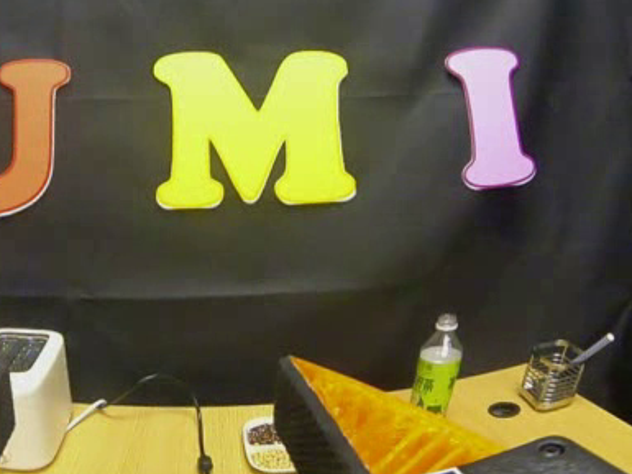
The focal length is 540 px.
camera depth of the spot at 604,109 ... 103 cm
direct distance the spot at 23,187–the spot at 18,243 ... 11 cm
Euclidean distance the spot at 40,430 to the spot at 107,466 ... 12 cm
